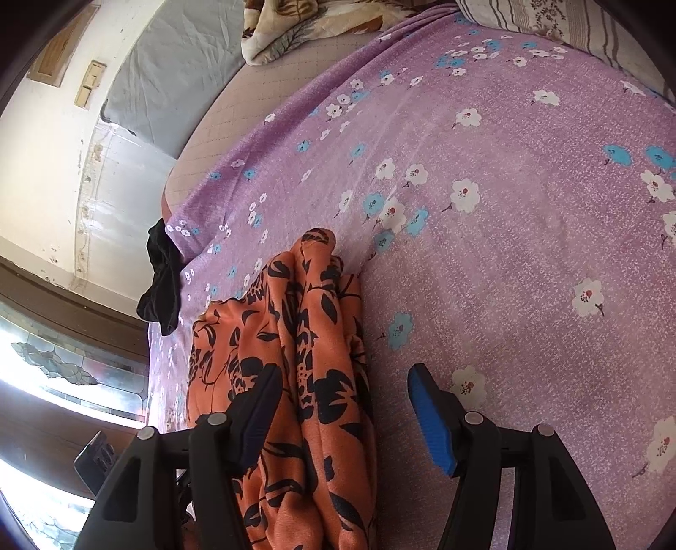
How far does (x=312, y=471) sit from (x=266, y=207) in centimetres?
36.6

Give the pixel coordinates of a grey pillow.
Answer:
(169, 76)

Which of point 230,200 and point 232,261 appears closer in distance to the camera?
point 232,261

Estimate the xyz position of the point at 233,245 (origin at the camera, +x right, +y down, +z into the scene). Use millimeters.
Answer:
(-192, -91, 419)

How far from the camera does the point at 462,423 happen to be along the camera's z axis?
2.84 inches

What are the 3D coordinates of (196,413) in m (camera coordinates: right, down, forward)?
(-0.144, 0.113, 0.207)

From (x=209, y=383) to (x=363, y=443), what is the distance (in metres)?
0.165

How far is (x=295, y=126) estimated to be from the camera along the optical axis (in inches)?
14.57

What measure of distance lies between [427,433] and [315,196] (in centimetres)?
26.7

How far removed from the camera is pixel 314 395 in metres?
0.124

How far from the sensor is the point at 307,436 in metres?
0.118

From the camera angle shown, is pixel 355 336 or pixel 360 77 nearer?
pixel 355 336

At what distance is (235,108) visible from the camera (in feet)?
1.235

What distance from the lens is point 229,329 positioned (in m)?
0.248

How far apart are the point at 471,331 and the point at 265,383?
10.2 centimetres

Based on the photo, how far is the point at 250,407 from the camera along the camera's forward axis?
0.275ft

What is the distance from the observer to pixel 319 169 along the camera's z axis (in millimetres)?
302

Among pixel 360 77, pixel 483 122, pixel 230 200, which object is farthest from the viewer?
pixel 230 200
